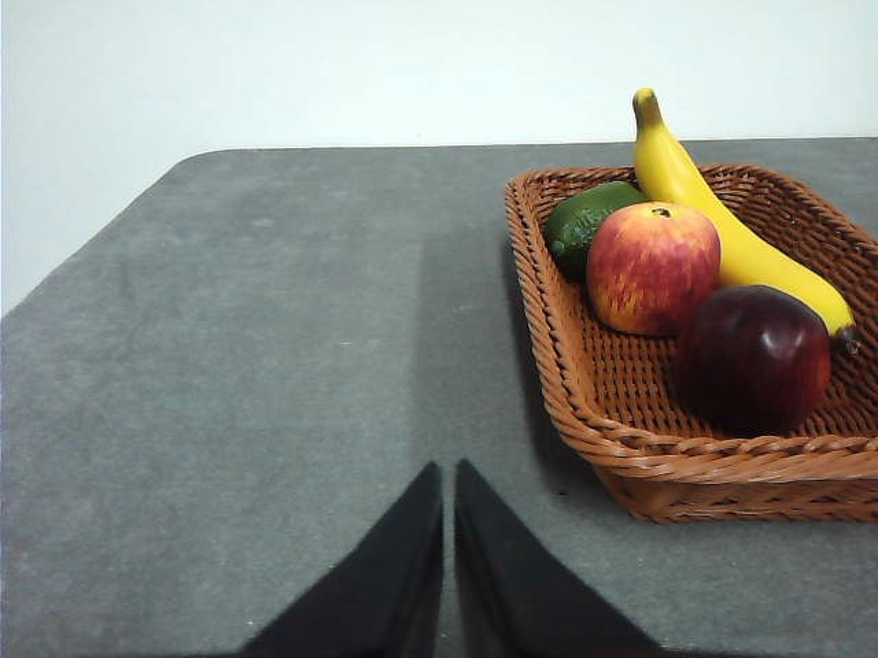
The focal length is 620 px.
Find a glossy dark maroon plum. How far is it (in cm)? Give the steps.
Location: (751, 363)
Opposite edges: (727, 425), (782, 292)
Size in the image = √((782 - 727)² + (425 - 292)²) = 144 px
Physical size ≈ 6.1 cm
Distance from the camera = focal length × physical size / size in the image = 620 × 6.1 / 144 = 26.3 cm
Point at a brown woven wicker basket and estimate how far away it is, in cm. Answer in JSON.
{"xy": [672, 466], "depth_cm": 20.4}
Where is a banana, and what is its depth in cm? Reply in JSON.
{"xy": [668, 177], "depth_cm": 39.3}
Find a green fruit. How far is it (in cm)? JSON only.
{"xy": [571, 226], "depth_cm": 38.6}
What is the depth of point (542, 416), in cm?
31.1
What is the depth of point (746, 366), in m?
0.247
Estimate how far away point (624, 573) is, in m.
0.236
